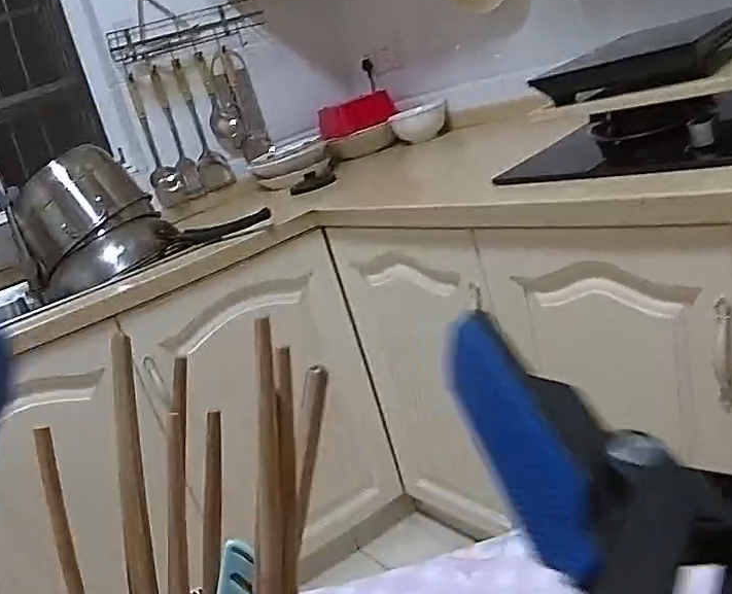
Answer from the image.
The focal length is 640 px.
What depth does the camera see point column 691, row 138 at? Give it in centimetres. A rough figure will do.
About 73 centimetres
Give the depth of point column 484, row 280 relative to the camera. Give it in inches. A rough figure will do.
About 37 inches
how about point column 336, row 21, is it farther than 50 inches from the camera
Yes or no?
Yes
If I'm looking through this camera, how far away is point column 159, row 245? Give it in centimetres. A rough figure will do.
About 118 centimetres
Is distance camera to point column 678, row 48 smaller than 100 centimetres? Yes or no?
Yes
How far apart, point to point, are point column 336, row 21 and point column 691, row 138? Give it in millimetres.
About 1345 millimetres
